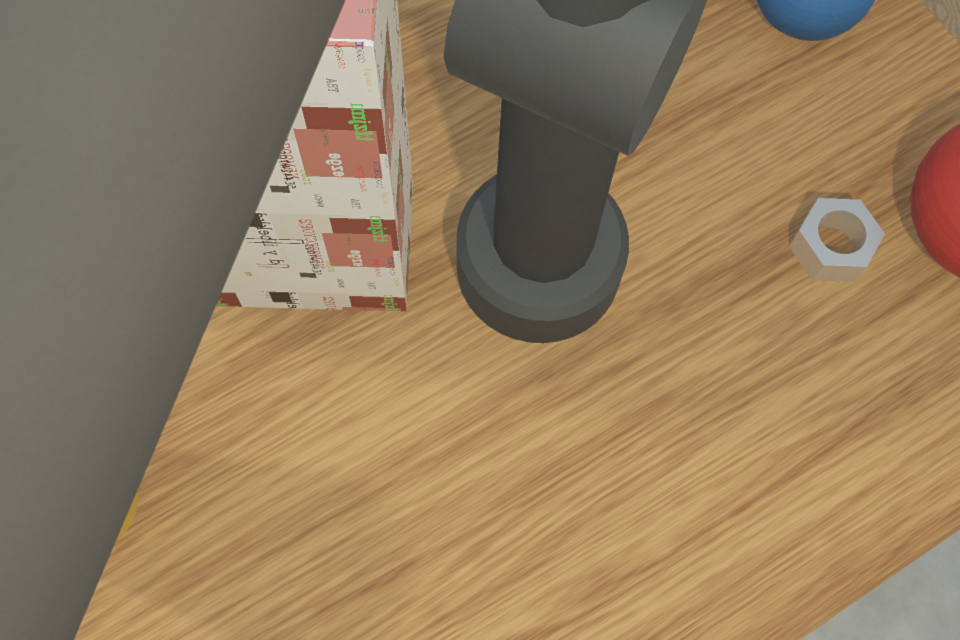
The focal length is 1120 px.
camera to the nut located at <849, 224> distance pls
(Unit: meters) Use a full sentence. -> The camera is separated from the nut located at <849, 224> by 0.493 m.
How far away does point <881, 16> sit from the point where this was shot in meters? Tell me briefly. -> Looking through the camera, point <881, 16> is about 0.543 m away.
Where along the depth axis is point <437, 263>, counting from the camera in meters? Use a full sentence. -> Relative to the camera, point <437, 263> sits at a depth of 0.492 m.
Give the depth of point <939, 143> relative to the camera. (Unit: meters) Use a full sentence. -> From the look of it, point <939, 143> is 0.467 m from the camera.
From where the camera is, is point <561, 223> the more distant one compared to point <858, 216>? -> No.
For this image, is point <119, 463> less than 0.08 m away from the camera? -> No.
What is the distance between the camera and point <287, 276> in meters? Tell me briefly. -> The camera sees point <287, 276> at a depth of 0.450 m.
